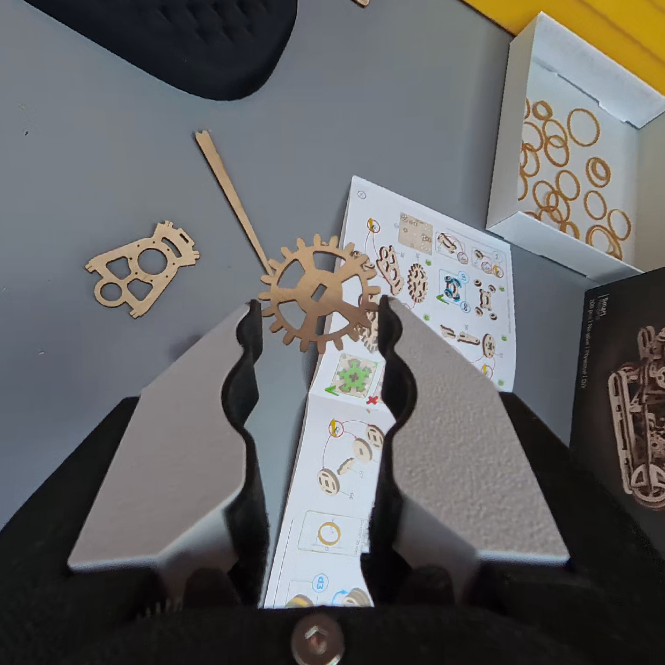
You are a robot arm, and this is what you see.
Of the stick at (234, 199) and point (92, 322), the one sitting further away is the stick at (234, 199).
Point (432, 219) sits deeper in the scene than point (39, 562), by 0.259 m.
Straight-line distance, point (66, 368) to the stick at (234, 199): 0.131 m.
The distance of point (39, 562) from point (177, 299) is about 0.193 m.
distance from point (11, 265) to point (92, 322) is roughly 0.046 m
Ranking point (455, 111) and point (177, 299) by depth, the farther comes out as point (455, 111).
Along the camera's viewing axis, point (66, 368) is 0.214 m out.
